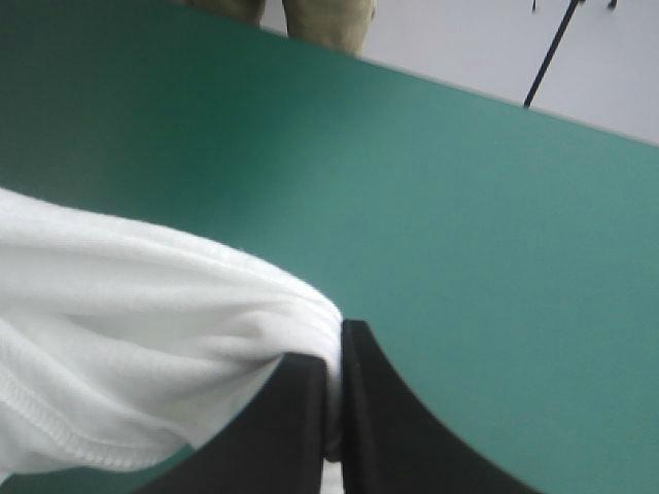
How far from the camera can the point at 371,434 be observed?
0.07 metres

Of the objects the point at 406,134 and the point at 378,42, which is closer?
the point at 406,134

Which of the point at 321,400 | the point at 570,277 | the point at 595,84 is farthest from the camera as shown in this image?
the point at 595,84

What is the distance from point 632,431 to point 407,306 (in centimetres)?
22.1

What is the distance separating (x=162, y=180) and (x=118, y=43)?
0.21 metres

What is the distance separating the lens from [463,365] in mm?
464

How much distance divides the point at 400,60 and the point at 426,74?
0.10 m

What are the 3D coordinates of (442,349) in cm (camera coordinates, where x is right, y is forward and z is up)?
(10.5, 47.0, -11.6)

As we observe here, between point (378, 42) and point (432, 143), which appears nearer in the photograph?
point (432, 143)

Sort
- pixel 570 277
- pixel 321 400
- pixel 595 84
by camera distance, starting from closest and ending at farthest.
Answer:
pixel 321 400 → pixel 570 277 → pixel 595 84

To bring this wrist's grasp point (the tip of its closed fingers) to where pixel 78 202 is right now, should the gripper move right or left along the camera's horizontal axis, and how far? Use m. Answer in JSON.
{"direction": "left", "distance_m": 0.246}

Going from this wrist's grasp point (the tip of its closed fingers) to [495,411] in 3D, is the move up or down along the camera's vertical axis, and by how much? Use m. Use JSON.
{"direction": "down", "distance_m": 0.132}

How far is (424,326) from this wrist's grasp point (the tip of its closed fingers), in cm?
37.4

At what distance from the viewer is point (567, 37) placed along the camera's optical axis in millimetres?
1811

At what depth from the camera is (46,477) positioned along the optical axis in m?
0.38

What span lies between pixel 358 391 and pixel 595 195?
582 mm

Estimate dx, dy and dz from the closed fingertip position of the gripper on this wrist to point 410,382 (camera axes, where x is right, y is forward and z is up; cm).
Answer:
(7.1, 32.8, -10.9)

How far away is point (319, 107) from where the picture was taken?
603 millimetres

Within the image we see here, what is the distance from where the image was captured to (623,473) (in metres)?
0.43

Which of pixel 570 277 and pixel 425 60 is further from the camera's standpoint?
pixel 425 60

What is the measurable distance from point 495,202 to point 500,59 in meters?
1.38

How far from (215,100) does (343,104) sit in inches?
5.88

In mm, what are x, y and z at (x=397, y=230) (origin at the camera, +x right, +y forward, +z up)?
(73, 530, -7)

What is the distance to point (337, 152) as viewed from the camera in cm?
57.2

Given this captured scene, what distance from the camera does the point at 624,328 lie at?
0.50 metres

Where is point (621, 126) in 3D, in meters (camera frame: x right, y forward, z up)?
(0.929, 1.629, 0.308)

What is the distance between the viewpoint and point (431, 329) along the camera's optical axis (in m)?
0.48
